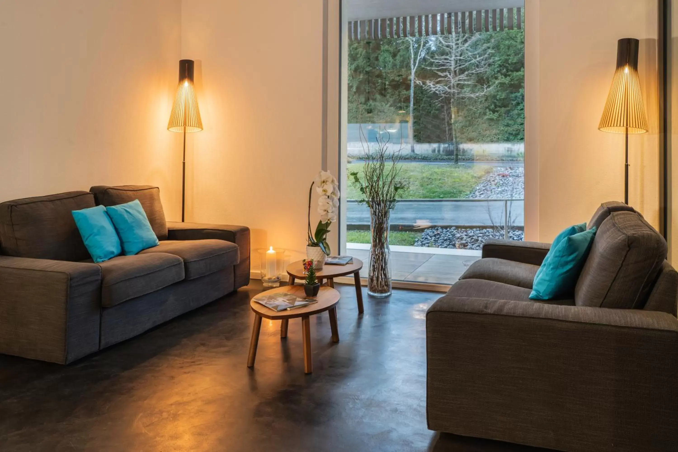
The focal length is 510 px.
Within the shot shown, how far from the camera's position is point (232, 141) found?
488 cm

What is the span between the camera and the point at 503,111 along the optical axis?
4254mm

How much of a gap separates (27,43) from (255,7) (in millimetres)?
2033

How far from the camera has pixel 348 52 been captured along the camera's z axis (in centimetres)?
470

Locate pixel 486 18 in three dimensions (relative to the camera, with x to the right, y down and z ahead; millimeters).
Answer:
(1249, -1751, 4273)

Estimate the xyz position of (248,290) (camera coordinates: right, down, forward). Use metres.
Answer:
(-0.78, 0.56, 4.39)

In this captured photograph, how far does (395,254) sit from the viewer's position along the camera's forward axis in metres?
4.62

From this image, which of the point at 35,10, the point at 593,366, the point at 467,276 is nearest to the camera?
the point at 593,366

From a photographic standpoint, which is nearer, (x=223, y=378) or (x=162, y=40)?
(x=223, y=378)

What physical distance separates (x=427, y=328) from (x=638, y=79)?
9.29 feet

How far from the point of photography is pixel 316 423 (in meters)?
2.03

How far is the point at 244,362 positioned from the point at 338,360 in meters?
0.50

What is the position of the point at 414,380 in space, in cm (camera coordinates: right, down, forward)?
(37, 76, 248)

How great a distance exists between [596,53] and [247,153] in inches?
120

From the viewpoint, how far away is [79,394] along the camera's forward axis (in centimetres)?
231

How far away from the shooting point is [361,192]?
464cm

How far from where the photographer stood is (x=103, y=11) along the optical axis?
13.3ft

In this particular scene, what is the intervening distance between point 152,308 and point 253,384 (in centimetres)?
113

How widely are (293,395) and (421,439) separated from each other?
0.64 meters

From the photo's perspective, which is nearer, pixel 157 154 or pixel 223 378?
pixel 223 378

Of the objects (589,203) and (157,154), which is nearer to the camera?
(589,203)

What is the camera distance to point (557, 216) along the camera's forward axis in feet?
13.1

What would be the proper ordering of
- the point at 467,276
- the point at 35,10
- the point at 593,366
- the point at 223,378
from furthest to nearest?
the point at 35,10 > the point at 467,276 > the point at 223,378 > the point at 593,366
